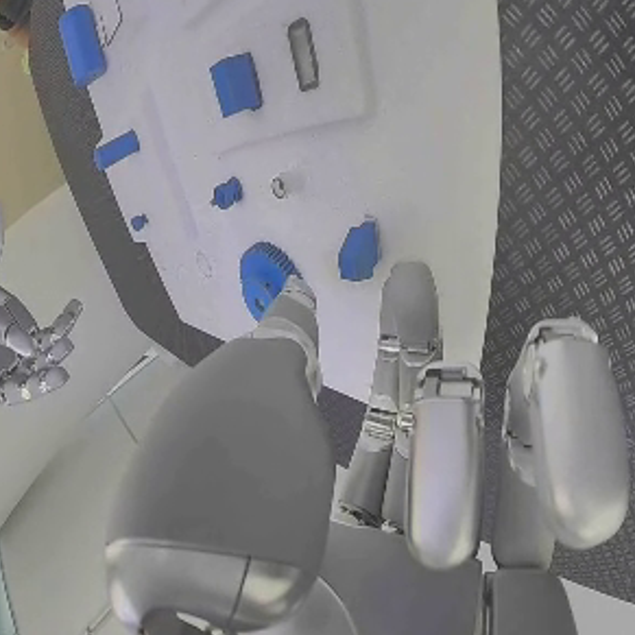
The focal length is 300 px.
distance camera to the point at (129, 415): 1.278 metres
the peg at (358, 249) depth estimate: 0.134 metres
farther from camera (the point at (232, 177) vs the point at (382, 127)): the point at (232, 177)
the point at (391, 99) camera distance: 0.106 metres
deeper of the point at (396, 197) and the point at (140, 88): the point at (140, 88)
3D distance between the peg at (358, 249) and the point at (391, 99): 0.054 metres
